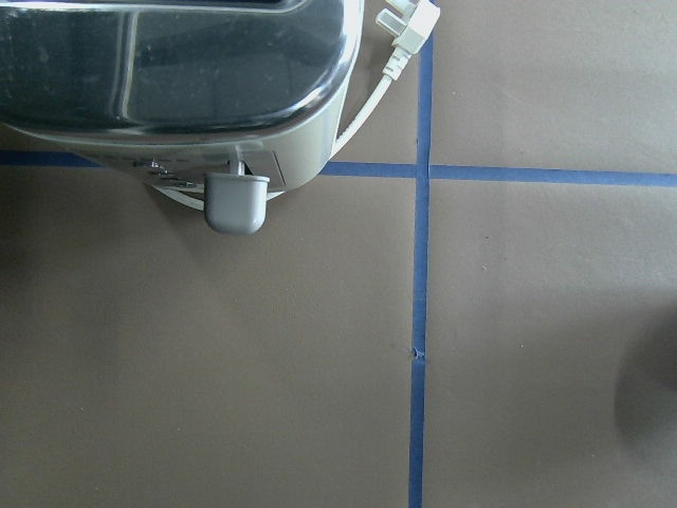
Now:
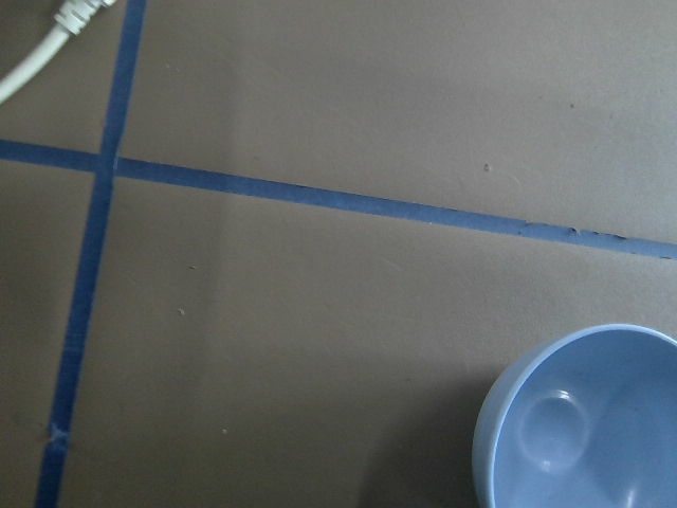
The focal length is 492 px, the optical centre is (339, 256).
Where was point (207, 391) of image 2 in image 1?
[508, 320]
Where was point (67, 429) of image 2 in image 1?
[424, 350]
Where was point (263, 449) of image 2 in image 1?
[549, 356]
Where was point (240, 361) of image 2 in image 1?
[527, 298]
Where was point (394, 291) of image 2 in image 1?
[628, 239]
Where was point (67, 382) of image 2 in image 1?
[418, 320]
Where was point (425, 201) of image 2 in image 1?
[646, 169]
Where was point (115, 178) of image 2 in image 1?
[430, 180]
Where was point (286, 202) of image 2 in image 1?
[546, 183]
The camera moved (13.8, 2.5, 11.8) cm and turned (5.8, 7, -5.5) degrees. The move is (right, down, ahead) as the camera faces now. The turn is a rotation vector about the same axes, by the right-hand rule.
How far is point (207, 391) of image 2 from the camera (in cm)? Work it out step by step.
Same point in image 1: (508, 320)
Lens distortion: small
Corrected for the turn = (508, 320) rotated by (-5.8, -7, 5.5) degrees = (437, 381)
Parallax in x = 437 - 207 = 230 px
Pixels from centre = 437 - 339 = 98 px
Depth = (focal length · move right - pixels from centre · move ahead) / parallax = (492 · 13.8 - 98 · 11.8) / 230 = (6789.6 - 1156.4) / 230 = 5633.2 / 230 = 24.5 cm
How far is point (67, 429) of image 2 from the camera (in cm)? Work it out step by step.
Same point in image 1: (424, 350)
Lens distortion: small
Corrected for the turn = (424, 350) rotated by (-5.8, -7, 5.5) degrees = (353, 406)
Parallax in x = 353 - 67 = 286 px
Pixels from centre = 353 - 339 = 14 px
Depth = (focal length · move right - pixels from centre · move ahead) / parallax = (492 · 13.8 - 14 · 11.8) / 286 = (6789.6 - 165.2) / 286 = 6624.4 / 286 = 23.2 cm
